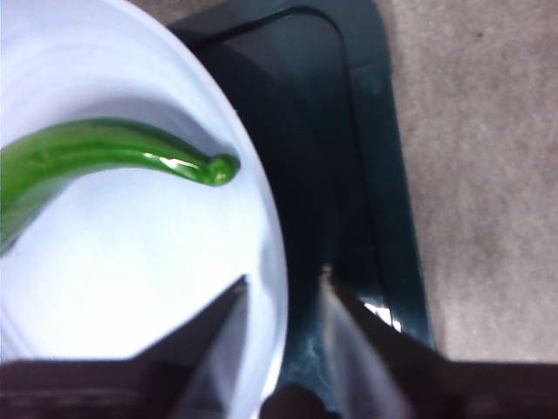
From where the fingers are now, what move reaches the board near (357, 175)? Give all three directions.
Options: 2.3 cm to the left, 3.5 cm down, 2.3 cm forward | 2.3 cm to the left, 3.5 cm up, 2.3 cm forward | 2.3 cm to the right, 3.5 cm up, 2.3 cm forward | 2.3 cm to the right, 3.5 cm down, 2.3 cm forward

2.3 cm to the right, 3.5 cm up, 2.3 cm forward

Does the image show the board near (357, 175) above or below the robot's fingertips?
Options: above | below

above

